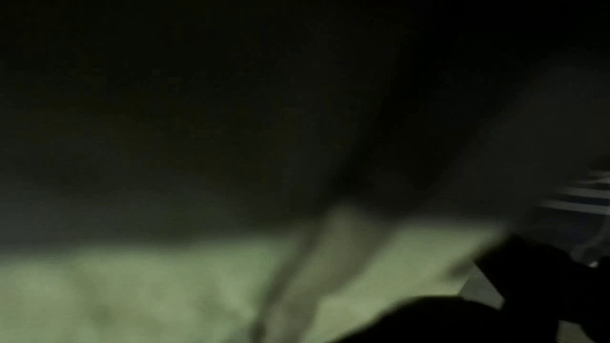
Is the camera more than 0.55 meters away from the spot at (592, 256)? True or false?
False.
